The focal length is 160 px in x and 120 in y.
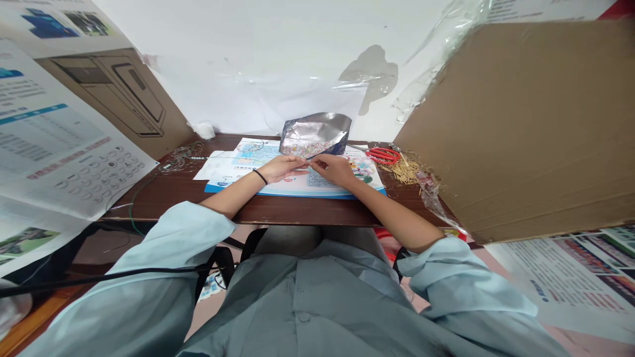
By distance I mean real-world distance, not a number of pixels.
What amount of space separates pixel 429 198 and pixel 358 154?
24.4 centimetres

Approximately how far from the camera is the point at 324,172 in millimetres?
345

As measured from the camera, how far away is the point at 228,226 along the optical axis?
0.272 metres

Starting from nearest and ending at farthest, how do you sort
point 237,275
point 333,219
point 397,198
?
point 333,219, point 397,198, point 237,275

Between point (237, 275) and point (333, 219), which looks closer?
point (333, 219)

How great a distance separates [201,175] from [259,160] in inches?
5.83

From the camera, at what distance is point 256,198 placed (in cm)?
35.2

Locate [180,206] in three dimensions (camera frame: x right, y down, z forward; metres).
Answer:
(-0.216, 0.058, 0.252)

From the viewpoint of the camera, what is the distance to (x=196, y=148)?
18.48 inches

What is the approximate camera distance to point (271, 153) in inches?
18.94

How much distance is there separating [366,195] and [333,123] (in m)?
0.333

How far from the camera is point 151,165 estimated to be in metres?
0.403

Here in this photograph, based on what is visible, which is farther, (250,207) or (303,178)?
(303,178)

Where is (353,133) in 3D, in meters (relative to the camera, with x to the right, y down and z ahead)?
(0.132, -0.212, 0.547)

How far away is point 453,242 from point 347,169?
23.5 cm

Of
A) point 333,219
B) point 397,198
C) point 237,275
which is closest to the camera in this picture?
point 333,219

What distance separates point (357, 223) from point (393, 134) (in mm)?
435

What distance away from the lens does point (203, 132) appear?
1.600 ft

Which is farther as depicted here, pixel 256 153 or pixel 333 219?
pixel 256 153

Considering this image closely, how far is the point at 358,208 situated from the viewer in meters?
0.353

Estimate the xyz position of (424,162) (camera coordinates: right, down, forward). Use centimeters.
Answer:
(30.5, -6.3, 44.3)

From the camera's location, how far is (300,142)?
50.0cm

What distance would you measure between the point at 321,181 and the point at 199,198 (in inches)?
10.88
